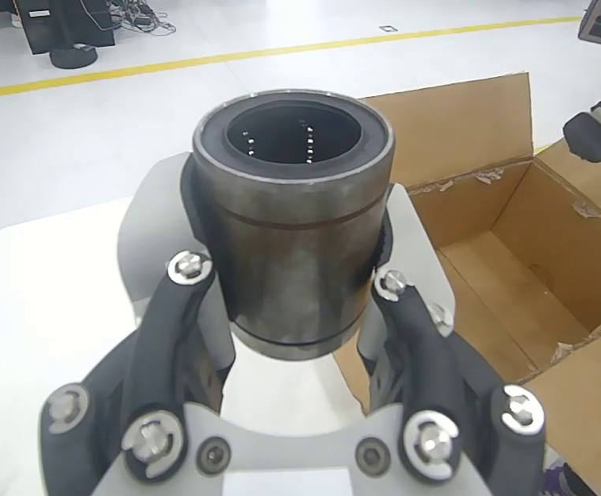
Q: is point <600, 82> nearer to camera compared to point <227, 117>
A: No
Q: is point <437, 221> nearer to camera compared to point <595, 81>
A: Yes
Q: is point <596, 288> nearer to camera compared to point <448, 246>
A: Yes
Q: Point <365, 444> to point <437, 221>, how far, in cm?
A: About 51.8 centimeters
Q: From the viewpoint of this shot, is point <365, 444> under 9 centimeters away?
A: Yes
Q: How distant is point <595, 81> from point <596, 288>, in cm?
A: About 314.3 centimeters
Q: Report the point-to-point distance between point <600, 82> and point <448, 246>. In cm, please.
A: About 318.2 centimeters
